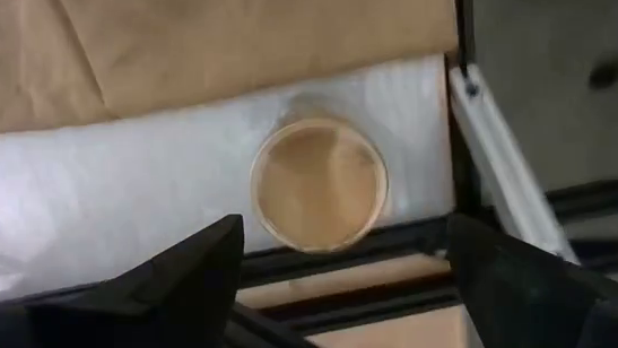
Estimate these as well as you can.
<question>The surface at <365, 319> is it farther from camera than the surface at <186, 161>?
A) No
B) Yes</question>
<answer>B)</answer>
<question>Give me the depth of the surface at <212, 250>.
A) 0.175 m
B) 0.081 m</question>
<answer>B)</answer>
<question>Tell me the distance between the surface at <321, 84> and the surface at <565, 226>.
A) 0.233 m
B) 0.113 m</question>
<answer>A)</answer>
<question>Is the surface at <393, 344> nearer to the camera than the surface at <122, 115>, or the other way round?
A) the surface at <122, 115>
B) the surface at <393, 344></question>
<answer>A)</answer>
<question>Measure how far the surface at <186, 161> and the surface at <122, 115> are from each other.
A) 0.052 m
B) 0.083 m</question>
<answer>A)</answer>
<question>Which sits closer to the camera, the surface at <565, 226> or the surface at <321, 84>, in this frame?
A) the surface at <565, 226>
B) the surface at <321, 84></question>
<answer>B)</answer>
